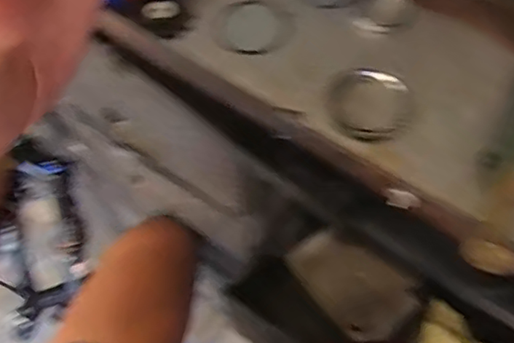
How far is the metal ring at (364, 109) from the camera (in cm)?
35.1
